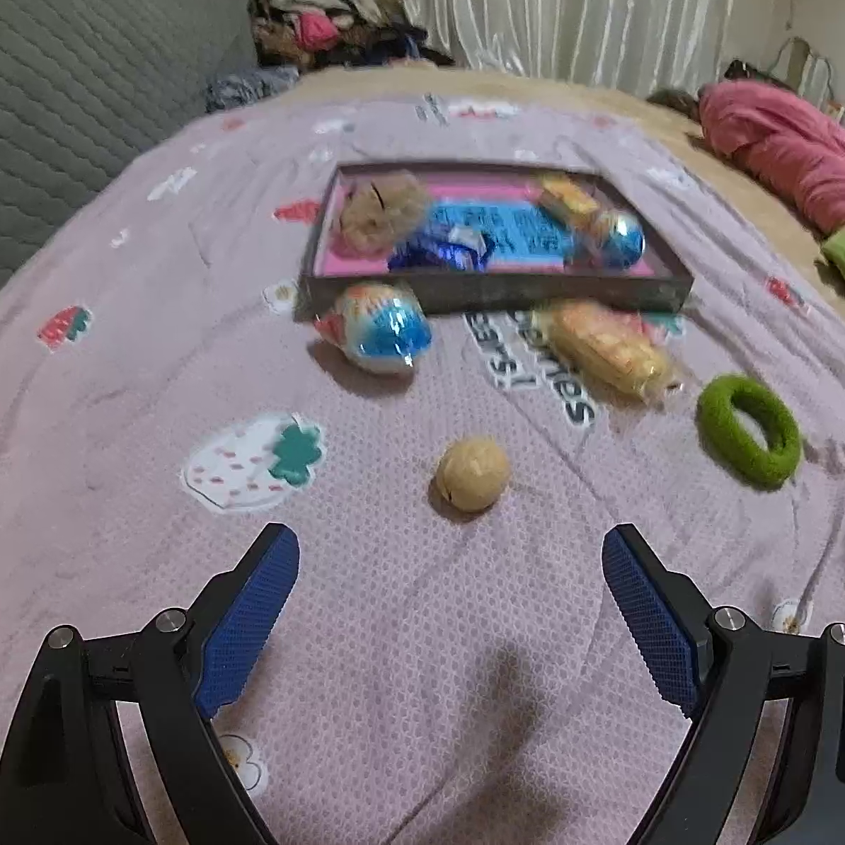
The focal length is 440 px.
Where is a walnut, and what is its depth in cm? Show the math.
Position in the image: (473, 474)
Endpoints: (448, 508), (496, 441)
Size in pixels = sqrt((496 - 448)**2 + (508 - 441)**2) = 82 px
Actual size ~ 3.8 cm
Distance = focal length * actual size / size in pixels = 440 * 3.8 / 82 = 20.4 cm
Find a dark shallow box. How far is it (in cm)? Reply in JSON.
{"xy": [497, 294], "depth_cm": 30.4}
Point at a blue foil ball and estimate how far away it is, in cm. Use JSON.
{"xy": [621, 237], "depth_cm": 31.1}
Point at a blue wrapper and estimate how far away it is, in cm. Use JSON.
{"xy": [444, 251], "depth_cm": 30.9}
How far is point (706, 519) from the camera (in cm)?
19.4
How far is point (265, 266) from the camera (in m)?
0.33
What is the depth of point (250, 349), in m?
0.26
